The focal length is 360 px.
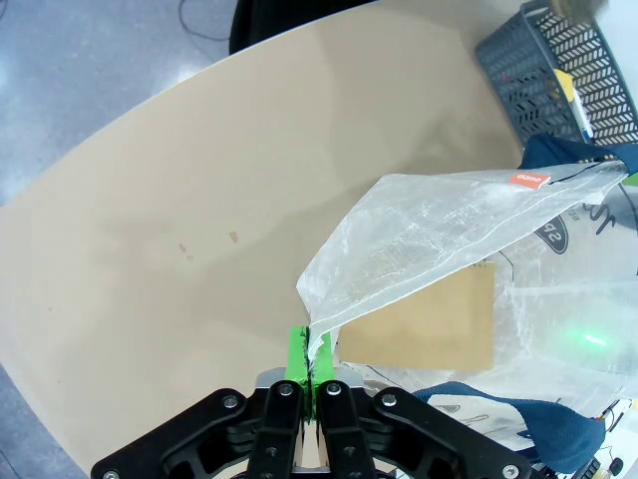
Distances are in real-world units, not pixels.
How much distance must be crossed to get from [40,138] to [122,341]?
1.10 m

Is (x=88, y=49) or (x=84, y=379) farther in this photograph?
(x=88, y=49)

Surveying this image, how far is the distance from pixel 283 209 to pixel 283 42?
20.0 centimetres

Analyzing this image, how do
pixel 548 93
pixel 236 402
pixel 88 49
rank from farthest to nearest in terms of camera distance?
1. pixel 88 49
2. pixel 548 93
3. pixel 236 402

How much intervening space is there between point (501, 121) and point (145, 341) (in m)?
0.56

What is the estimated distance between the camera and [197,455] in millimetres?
85

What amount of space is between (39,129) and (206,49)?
0.68 meters

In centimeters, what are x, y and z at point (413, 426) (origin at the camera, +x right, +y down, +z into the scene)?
(2.8, 4.9, 8.8)

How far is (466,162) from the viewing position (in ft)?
1.44

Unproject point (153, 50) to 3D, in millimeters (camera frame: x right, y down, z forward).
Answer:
(-568, -707, 1081)

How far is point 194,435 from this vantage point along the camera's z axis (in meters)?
0.08

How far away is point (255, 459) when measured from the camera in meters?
0.07

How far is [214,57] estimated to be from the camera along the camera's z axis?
113.2 centimetres

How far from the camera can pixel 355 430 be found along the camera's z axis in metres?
0.09

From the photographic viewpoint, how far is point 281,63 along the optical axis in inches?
15.20

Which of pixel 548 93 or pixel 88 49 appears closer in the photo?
pixel 548 93

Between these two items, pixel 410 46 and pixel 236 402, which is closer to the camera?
pixel 236 402

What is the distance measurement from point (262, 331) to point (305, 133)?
0.768ft

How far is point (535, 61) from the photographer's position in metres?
0.33

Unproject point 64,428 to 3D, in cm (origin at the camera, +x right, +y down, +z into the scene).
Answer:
(-31.4, 23.1, 34.2)

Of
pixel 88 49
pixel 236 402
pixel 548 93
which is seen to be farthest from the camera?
pixel 88 49

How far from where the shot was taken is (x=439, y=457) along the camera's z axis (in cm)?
8.1

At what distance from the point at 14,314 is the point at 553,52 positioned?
2.332 ft
